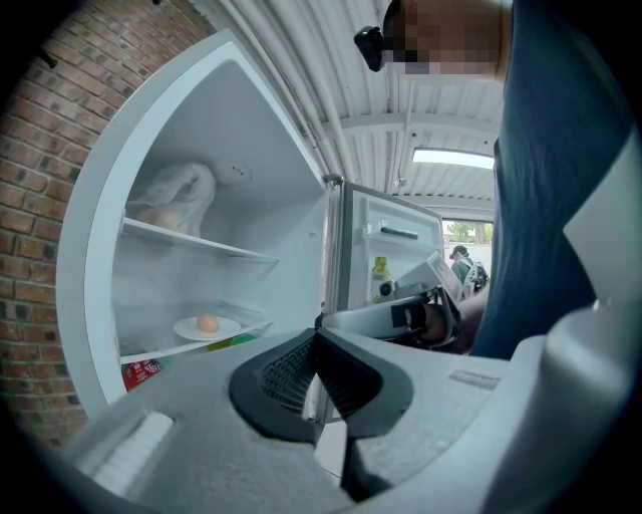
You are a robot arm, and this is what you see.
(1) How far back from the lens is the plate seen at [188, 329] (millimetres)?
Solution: 255 mm.
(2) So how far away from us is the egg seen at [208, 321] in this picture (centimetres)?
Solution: 28.2 cm.
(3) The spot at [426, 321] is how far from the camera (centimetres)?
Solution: 12.4 cm.
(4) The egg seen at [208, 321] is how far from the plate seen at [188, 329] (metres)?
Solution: 0.052 m.
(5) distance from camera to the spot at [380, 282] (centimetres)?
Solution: 36.6 cm.
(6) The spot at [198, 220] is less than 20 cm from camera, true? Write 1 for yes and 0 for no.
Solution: 0
